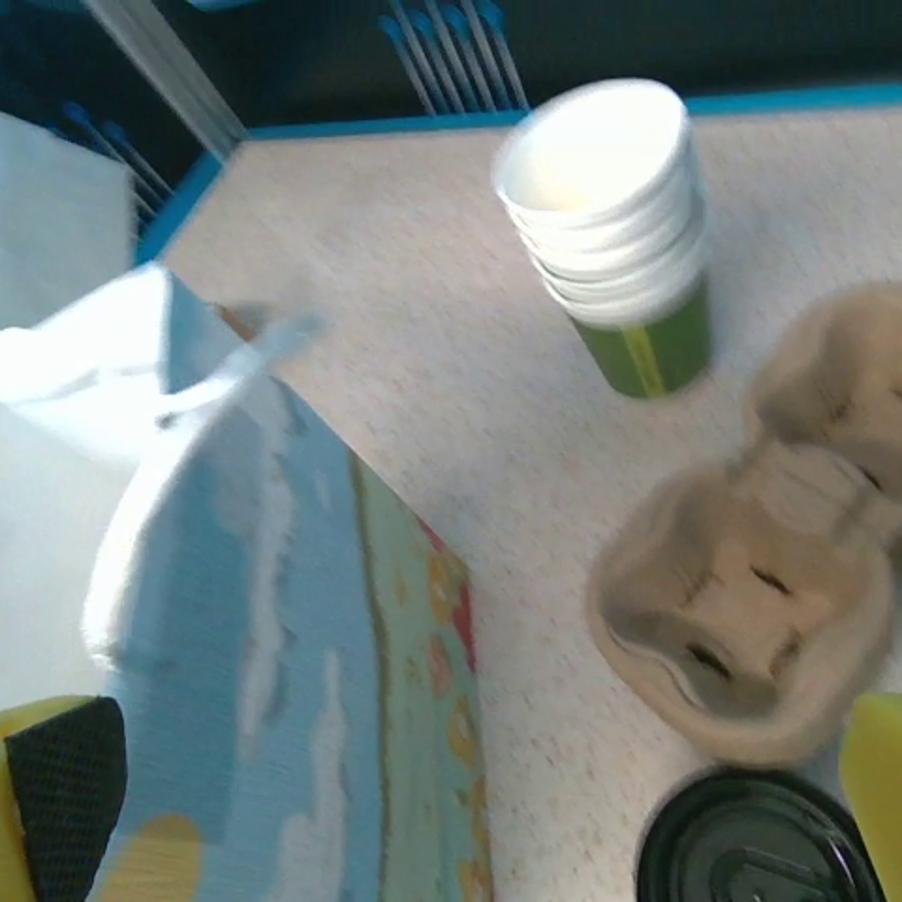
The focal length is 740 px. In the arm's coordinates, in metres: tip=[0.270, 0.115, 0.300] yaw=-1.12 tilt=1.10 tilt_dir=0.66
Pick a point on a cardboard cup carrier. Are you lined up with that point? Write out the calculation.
Cardboard cup carrier: pixel (799, 564)
Spot straight below the gripper: (723, 878)
Gap right in the image ≈ 0.056 m
Gap up in the image ≈ 0.111 m
Image right, in the arm's axes = (cos(yaw), sin(yaw)) = (cos(-1.12), sin(-1.12)) = (0.436, -0.900)
Image up, in the arm's axes = (-sin(yaw), cos(yaw)) = (0.900, 0.436)
Move = gap right * image right + gap up * image up = 0.056 * (0.436, -0.900) + 0.111 * (0.900, 0.436) = (0.124, -0.002) m
Goal = tip + move = (0.270, 0.115) + (0.124, -0.002) = (0.394, 0.113) m
Distance to move = sqrt(0.124^2 + (-0.002)^2) = 0.124 m
Lined up (within 0.02 m)? 0.124 >= 0.02, so no
